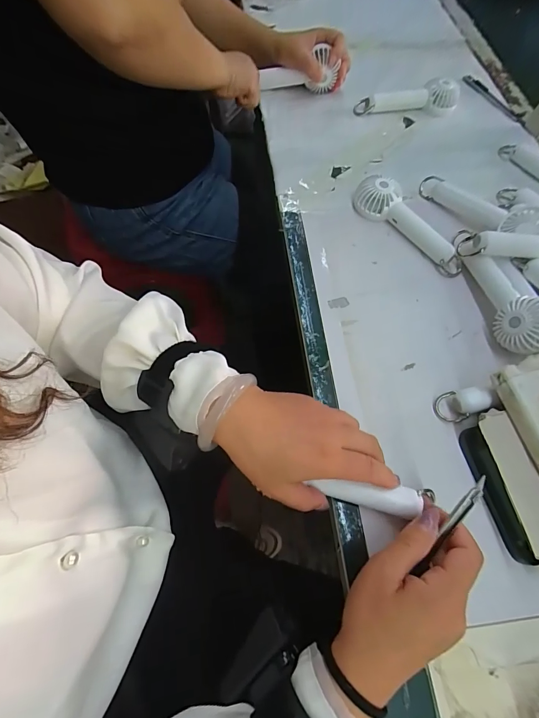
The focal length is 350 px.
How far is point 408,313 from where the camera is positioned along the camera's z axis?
0.40 m

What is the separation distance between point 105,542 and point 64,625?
0.163ft

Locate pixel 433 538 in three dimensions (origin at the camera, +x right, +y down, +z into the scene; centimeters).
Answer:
(12.0, 13.1, 25.4)

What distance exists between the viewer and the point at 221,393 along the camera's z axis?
0.845ft

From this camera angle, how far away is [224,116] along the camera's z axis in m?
1.49

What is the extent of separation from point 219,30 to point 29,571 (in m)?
0.78

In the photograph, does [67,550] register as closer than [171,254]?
Yes

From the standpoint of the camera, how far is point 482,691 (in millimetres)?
259

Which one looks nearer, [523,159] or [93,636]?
[93,636]

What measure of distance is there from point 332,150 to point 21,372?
487 millimetres

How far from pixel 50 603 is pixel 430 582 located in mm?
234

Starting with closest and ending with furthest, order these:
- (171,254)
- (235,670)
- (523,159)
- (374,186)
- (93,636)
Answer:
(93,636)
(235,670)
(374,186)
(523,159)
(171,254)

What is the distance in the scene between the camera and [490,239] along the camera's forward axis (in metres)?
0.39

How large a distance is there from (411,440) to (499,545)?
11.2 cm

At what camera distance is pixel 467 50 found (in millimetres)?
651

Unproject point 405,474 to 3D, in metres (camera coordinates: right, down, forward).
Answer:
(0.129, 0.110, 0.331)

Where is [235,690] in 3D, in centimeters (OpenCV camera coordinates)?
(-2.5, 24.7, 25.9)

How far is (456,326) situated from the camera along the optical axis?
0.39 metres

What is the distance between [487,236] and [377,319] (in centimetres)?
15.3

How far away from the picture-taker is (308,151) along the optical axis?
49.6cm

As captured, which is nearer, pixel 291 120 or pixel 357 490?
pixel 357 490

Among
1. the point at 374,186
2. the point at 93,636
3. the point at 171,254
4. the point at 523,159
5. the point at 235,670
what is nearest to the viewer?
the point at 93,636

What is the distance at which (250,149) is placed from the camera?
129.1cm
